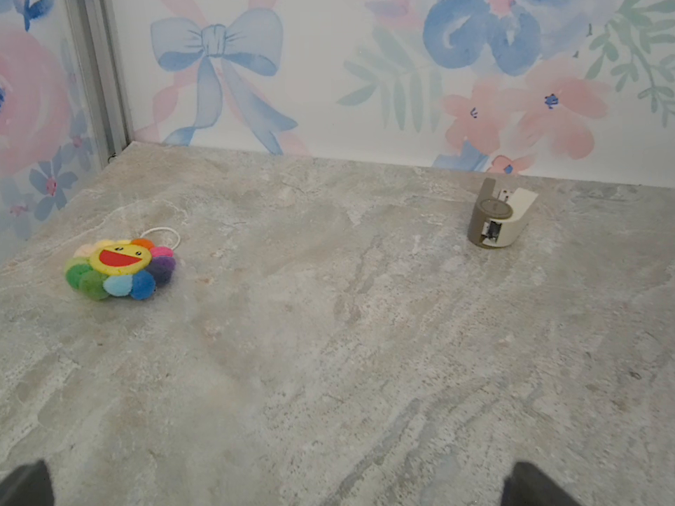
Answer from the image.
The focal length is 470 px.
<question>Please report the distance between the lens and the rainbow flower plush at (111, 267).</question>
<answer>307 mm</answer>
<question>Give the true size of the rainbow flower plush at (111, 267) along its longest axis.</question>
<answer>69 mm</answer>
